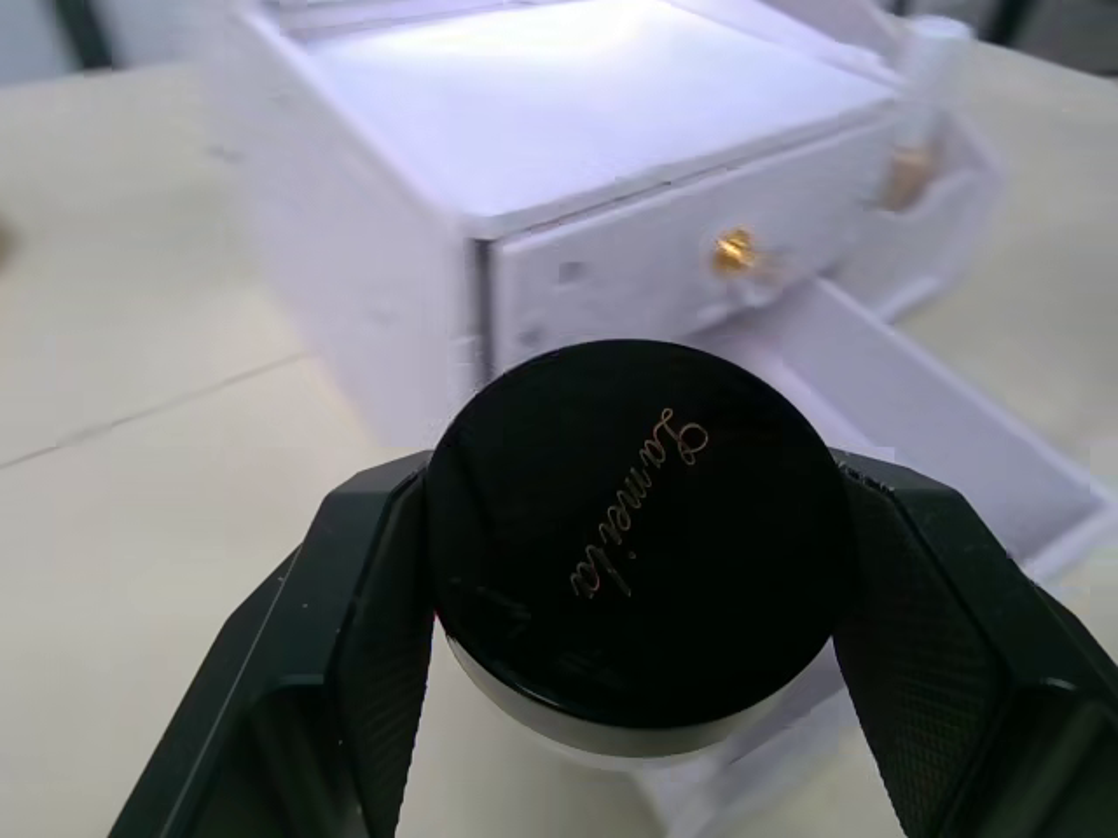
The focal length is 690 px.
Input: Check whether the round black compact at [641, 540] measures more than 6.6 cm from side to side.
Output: No.
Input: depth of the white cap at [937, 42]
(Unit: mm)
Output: 263 mm.
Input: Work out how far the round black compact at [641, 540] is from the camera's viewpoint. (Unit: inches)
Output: 3.0 in.
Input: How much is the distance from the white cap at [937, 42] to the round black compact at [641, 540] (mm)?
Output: 280 mm.
